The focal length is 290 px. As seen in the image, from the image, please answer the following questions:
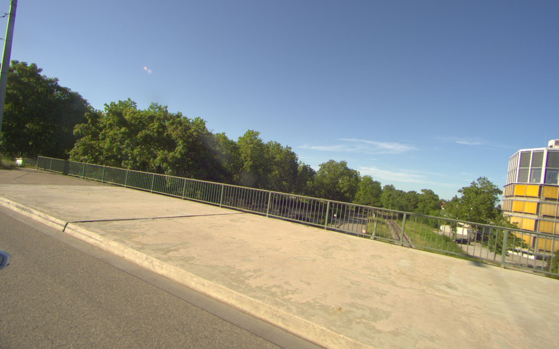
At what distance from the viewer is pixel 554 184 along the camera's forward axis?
195 ft

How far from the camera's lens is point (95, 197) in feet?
34.0

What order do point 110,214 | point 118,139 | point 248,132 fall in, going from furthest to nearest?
point 248,132 > point 118,139 > point 110,214

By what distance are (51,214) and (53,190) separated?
18.8ft

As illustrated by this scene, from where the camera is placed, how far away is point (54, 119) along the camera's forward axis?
2877 cm

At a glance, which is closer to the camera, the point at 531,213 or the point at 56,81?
the point at 56,81

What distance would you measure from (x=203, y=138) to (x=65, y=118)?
20704 millimetres

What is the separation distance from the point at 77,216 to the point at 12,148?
32360mm

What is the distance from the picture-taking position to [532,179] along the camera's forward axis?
62.1 metres

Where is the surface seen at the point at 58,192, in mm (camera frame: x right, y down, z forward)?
(-8233, 366, 10661)

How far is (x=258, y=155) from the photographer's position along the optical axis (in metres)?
54.3

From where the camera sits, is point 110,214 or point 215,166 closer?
point 110,214

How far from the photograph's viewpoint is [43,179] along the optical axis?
15245 mm

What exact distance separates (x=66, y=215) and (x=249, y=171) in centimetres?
4478

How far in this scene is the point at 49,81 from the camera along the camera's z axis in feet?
96.6

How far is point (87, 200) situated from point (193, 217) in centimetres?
399

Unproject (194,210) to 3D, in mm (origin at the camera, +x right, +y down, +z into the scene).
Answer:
(-3021, 969, 10067)

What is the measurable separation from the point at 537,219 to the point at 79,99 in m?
82.4

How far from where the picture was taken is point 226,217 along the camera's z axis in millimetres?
9448

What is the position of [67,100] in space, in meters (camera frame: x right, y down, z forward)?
(-23.22, -8.57, 31.36)

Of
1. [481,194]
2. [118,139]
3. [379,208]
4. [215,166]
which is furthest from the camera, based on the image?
[481,194]

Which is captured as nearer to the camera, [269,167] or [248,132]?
[248,132]

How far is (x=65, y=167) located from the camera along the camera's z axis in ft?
62.4
